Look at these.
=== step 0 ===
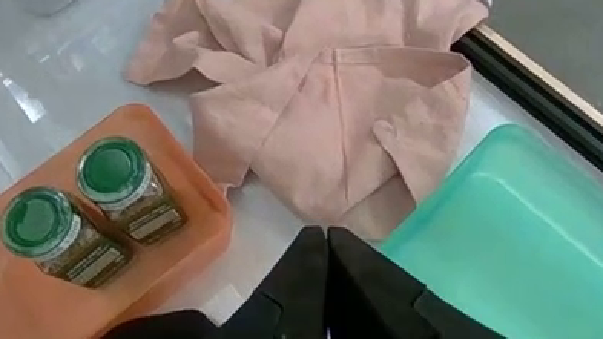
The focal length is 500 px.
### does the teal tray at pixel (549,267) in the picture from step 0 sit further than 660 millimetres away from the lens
no

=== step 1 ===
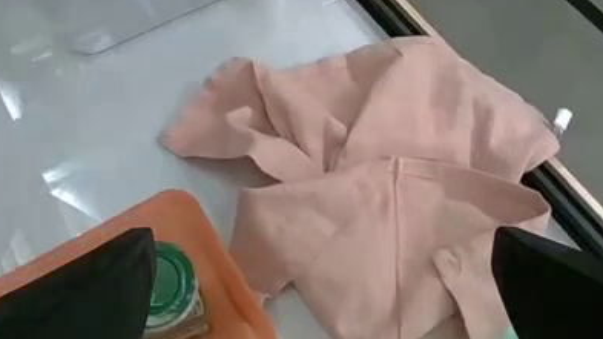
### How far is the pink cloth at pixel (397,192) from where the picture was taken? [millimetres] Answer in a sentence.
Seen from the camera, the pink cloth at pixel (397,192) lies at a depth of 397 millimetres.

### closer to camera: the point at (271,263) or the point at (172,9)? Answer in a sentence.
Of the point at (271,263) and the point at (172,9), the lower depth value goes to the point at (271,263).

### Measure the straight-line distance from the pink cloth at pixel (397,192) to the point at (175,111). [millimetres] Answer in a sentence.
Between the pink cloth at pixel (397,192) and the point at (175,111), the distance is 199 millimetres.

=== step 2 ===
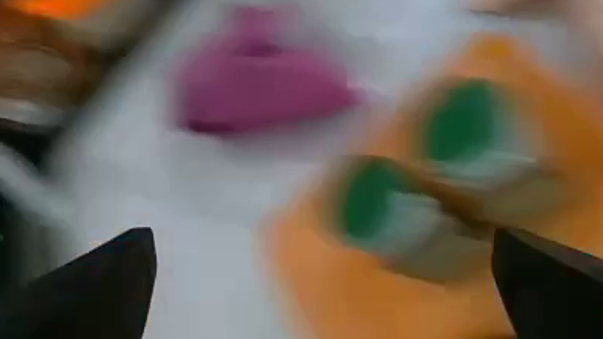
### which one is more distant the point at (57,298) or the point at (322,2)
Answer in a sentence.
Comparing the point at (57,298) with the point at (322,2), the object at greater depth is the point at (322,2).

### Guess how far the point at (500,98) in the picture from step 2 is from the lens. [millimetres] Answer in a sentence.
The point at (500,98) in the picture from step 2 sits 204 millimetres from the camera.

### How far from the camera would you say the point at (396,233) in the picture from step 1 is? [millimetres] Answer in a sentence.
The point at (396,233) in the picture from step 1 has a depth from the camera of 378 millimetres.

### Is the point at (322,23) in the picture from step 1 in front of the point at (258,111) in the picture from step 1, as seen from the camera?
no

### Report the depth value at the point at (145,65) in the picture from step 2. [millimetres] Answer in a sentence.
The estimated depth of the point at (145,65) in the picture from step 2 from the camera is 612 millimetres.

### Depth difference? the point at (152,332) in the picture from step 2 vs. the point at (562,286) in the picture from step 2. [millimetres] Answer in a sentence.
The extra depth of the point at (152,332) in the picture from step 2 over the point at (562,286) in the picture from step 2 is 370 millimetres.

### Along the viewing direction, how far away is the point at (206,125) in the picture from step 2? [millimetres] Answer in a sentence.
Measured from the camera, the point at (206,125) in the picture from step 2 is 434 millimetres away.

